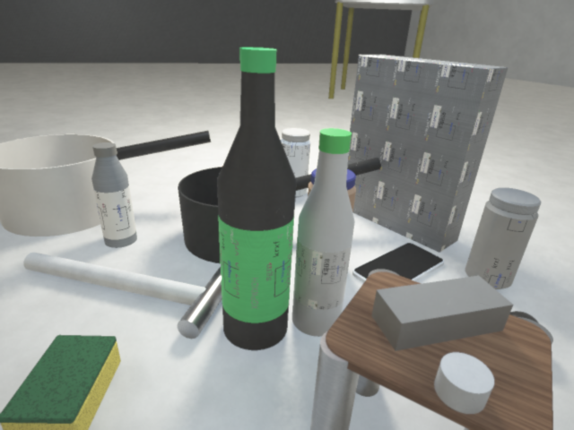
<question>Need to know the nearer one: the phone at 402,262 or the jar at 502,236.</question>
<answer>The jar</answer>
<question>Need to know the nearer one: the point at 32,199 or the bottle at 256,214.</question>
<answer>The bottle at 256,214</answer>
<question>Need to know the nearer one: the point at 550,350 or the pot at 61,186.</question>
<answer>The point at 550,350</answer>
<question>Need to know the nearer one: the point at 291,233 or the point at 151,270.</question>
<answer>The point at 291,233</answer>
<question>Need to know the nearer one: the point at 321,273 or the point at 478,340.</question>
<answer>The point at 478,340</answer>
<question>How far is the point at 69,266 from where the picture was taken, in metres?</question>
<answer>0.492 m</answer>
